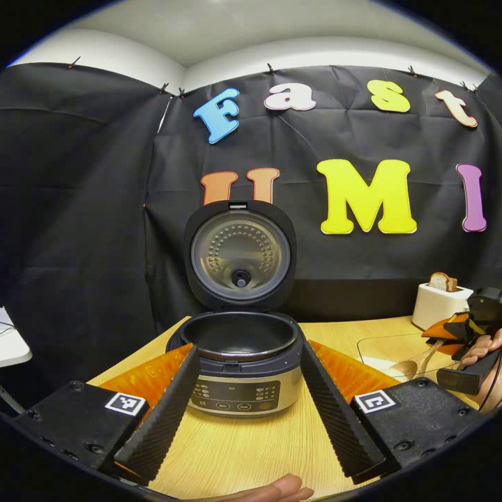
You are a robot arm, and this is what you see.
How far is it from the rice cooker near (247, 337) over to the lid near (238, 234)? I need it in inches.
9.0 inches

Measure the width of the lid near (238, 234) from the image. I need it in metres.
0.217 metres

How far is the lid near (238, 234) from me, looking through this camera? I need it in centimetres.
42.1 centimetres

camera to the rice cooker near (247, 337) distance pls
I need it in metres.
0.406 metres

